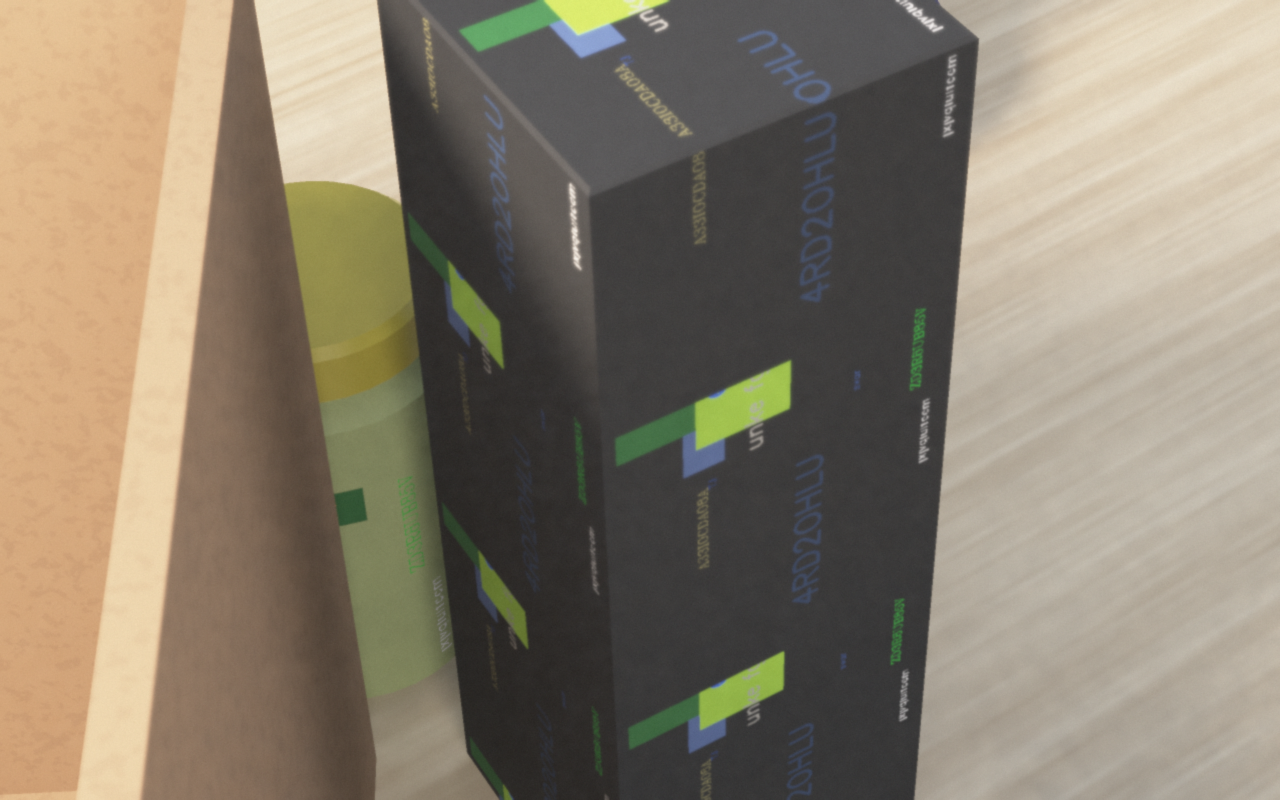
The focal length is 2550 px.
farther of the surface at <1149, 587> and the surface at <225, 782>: the surface at <1149, 587>
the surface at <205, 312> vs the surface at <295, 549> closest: the surface at <205, 312>
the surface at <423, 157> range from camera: 43.1cm
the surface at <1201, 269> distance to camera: 67.1cm
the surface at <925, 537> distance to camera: 47.6cm
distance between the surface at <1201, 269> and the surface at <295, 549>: 31.7cm
